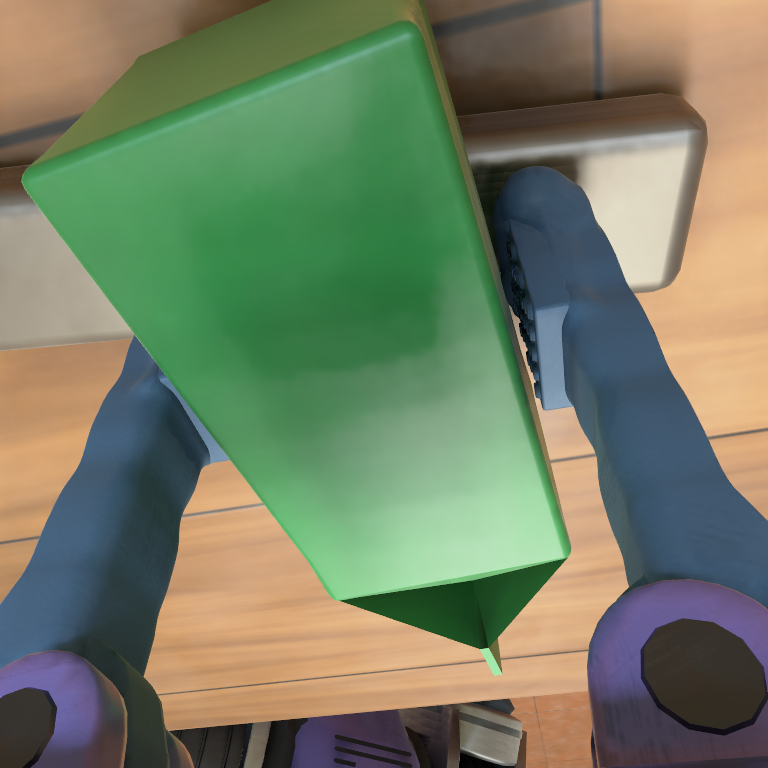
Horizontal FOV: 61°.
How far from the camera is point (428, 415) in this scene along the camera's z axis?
97mm

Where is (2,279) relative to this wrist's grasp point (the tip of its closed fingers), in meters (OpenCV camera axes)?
(-0.080, 0.000, 0.006)

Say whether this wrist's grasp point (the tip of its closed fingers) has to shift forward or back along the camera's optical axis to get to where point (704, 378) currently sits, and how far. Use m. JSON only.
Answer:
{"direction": "forward", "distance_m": 0.051}

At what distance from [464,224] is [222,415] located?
46 mm

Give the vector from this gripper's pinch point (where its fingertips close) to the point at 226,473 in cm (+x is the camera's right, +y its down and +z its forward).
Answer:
(-4.9, 5.2, 7.8)

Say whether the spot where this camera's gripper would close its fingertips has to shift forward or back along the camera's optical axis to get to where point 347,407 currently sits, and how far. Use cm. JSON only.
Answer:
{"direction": "back", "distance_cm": 3.8}

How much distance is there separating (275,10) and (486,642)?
5.45 inches

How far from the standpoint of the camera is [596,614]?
10.60 inches

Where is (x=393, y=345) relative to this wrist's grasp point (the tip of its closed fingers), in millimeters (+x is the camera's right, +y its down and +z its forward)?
(3, 18, -46)

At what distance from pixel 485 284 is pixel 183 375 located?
0.04 m

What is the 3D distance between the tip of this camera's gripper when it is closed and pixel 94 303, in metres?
0.06

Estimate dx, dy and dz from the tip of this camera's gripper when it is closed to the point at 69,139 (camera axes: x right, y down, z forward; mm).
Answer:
(-35, -6, -56)

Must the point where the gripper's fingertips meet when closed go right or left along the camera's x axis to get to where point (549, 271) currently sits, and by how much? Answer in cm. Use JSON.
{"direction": "right", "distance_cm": 2.8}

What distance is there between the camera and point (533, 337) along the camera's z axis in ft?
0.33

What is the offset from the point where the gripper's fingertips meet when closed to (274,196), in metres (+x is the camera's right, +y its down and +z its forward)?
(-0.010, 0.002, -0.059)

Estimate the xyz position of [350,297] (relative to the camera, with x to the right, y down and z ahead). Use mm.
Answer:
(-4, -11, 83)

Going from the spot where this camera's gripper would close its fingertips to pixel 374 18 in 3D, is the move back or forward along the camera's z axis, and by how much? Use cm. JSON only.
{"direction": "back", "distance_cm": 6.5}

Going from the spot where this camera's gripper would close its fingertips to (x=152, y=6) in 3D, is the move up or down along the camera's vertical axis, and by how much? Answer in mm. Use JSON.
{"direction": "up", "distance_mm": 49}

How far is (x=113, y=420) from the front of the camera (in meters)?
0.10

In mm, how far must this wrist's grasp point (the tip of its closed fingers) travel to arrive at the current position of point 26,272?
74
